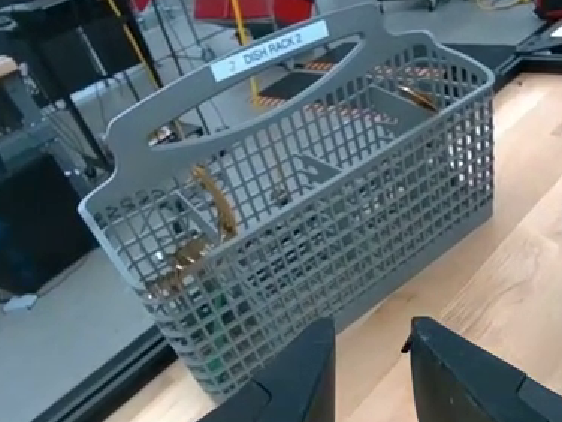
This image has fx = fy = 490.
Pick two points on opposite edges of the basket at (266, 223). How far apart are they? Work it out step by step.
Physical span ≈ 22.1 cm
Opposite edges: (229, 56), (385, 296)
Apparent span = √((385 − 229)² + (296 − 56)²) = 286 px
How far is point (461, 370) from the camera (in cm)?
7.7
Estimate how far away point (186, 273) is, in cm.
28.8
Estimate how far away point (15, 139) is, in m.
2.06
